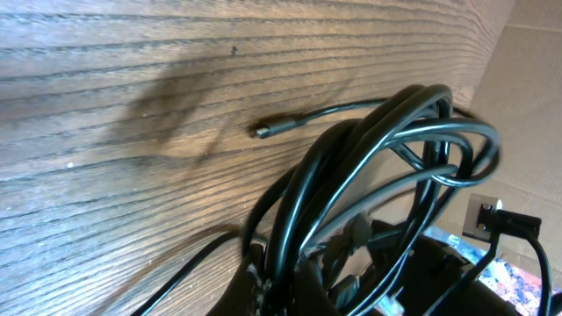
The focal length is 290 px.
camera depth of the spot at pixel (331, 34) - 17.4 cm.
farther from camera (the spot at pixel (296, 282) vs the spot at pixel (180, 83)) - The spot at pixel (180, 83).
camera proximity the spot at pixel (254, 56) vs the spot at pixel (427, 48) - The spot at pixel (254, 56).
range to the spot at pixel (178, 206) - 13.6 cm.
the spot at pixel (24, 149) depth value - 8.3 cm.
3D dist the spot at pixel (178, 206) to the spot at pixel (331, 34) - 13.2 cm.
